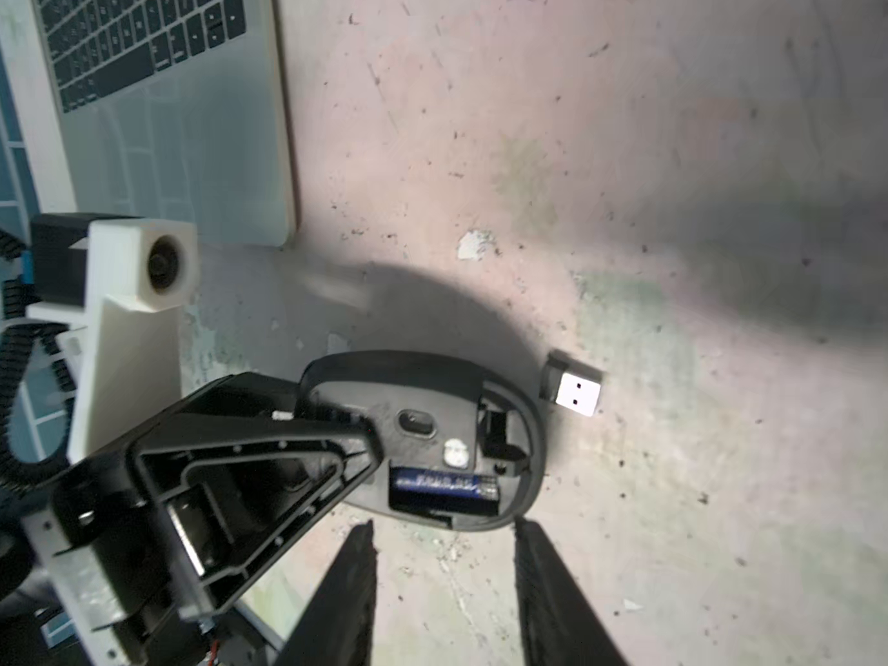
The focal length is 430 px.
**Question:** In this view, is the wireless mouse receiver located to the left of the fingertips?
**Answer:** no

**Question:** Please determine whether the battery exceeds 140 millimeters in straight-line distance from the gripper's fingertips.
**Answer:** no

